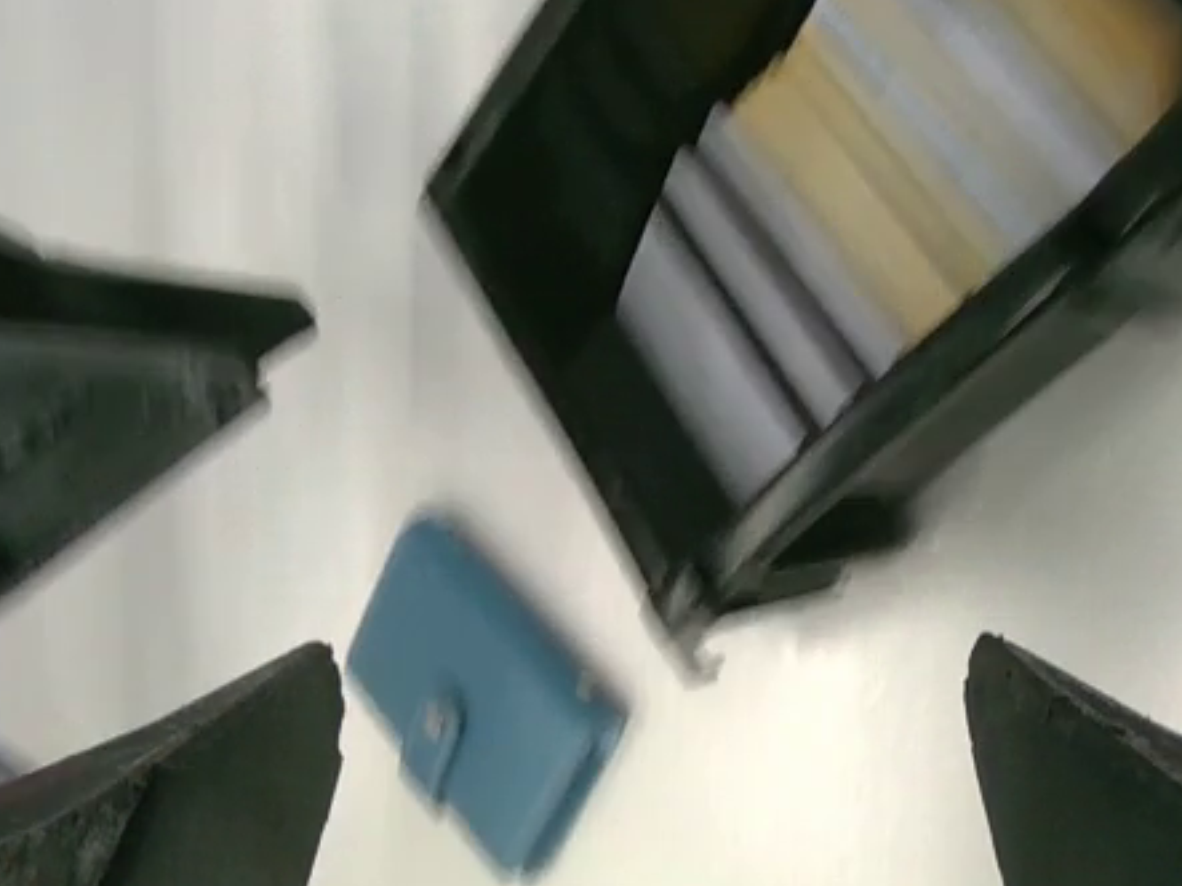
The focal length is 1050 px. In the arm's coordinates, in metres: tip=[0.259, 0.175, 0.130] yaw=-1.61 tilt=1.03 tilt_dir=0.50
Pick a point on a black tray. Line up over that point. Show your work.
Black tray: at (1001, 358)
Spot straight below the gripper: (1000, 591)
Error right in the picture ≈ 0.023 m
Error up in the picture ≈ 0.047 m
Picture right, in the arm's axes = (cos(yaw), sin(yaw)) = (cos(-1.61), sin(-1.61)) = (-0.039, -0.999)
Picture up, in the arm's axes = (-sin(yaw), cos(yaw)) = (0.999, -0.039)
Move = error right × picture right + error up × picture up = 0.023 × (-0.039, -0.999) + 0.047 × (0.999, -0.039) = (0.046, -0.025) m
Goal = tip + move = (0.259, 0.175) + (0.046, -0.025) = (0.305, 0.150) m
Length of the move = √(0.046² + (-0.025)²) = 0.052 m
Lined up before the move (within 0.02 m)? 0.052 ≥ 0.02, so no
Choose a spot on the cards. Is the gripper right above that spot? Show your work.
Cards: at (897, 177)
Spot straight below the gripper: (1000, 591)
Error right in the picture ≈ -0.012 m
Error up in the picture ≈ 0.090 m
Picture right, in the arm's axes = (cos(yaw), sin(yaw)) = (cos(-1.61), sin(-1.61)) = (-0.039, -0.999)
Picture up, in the arm's axes = (-sin(yaw), cos(yaw)) = (0.999, -0.039)
Move = error right × picture right + error up × picture up = -0.012 × (-0.039, -0.999) + 0.090 × (0.999, -0.039) = (0.090, 0.008) m
Goal = tip + move = (0.259, 0.175) + (0.090, 0.008) = (0.349, 0.183) m
Length of the move = √(0.090² + 0.008²) = 0.090 m
Lined up (within 0.02 m)? 0.090 ≥ 0.02, so no
